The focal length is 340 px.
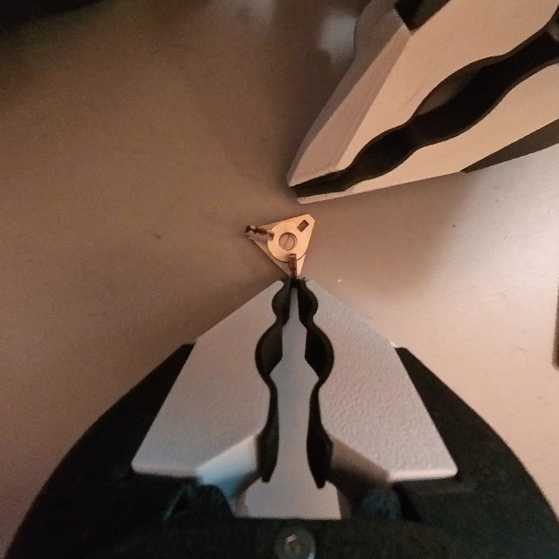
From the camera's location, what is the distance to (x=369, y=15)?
0.135m

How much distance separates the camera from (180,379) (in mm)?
82

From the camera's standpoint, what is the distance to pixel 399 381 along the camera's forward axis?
80 millimetres

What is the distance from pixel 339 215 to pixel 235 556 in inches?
5.41

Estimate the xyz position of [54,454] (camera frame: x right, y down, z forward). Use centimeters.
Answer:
(-10.7, 8.5, 16.2)

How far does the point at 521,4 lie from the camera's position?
9.4cm

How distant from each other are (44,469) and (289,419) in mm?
120

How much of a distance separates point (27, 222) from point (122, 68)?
3.32 inches

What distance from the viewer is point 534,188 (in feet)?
0.503

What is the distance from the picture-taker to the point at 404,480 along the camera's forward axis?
0.191 feet

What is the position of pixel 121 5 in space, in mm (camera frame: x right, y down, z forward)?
(-71, -124, 175)

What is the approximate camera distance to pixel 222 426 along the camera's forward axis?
0.070 m

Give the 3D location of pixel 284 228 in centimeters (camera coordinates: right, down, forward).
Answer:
(0.3, -2.0, 14.9)

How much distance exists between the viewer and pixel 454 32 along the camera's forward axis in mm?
98

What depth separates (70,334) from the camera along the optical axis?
0.166m

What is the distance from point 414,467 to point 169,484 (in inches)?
1.79
